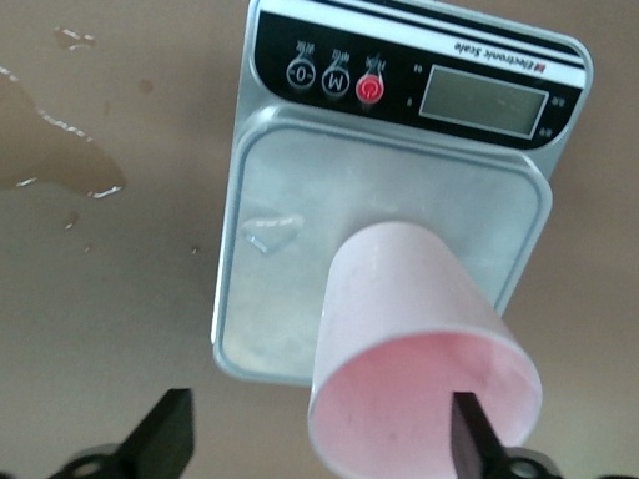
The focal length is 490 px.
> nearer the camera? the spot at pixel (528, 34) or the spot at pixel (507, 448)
spot at pixel (507, 448)
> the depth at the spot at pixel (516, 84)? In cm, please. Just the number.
20.5
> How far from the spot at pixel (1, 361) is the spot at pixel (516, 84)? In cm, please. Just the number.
33.0
